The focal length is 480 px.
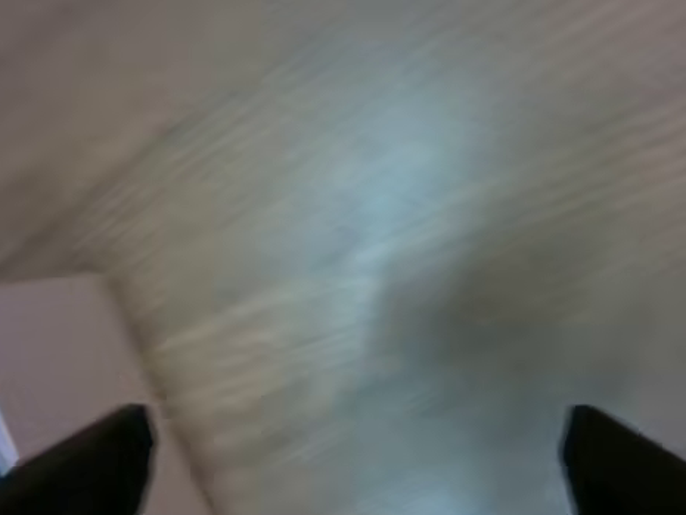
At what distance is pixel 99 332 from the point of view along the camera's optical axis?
11.16 inches

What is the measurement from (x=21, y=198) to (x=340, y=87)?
8.57 inches

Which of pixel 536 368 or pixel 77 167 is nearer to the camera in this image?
pixel 536 368

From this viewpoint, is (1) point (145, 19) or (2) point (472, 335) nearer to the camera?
(2) point (472, 335)

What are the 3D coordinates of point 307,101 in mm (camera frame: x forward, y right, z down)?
(273, -20, -89)

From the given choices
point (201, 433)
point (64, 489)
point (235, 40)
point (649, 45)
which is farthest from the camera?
point (201, 433)

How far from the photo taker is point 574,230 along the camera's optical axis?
0.25 m

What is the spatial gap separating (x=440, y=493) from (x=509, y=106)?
0.721ft

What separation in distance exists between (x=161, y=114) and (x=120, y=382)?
161 millimetres

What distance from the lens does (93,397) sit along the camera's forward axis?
25.6 centimetres

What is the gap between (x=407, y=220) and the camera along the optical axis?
0.27 meters

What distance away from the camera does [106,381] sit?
0.889ft

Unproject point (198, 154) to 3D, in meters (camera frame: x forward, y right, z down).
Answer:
(0.287, -0.086, -0.062)

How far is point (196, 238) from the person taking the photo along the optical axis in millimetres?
290

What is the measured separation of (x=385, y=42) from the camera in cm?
26.3

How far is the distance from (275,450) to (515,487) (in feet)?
0.46

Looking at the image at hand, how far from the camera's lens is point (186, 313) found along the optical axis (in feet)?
0.97

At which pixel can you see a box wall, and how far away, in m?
(46, 357), 0.241 m
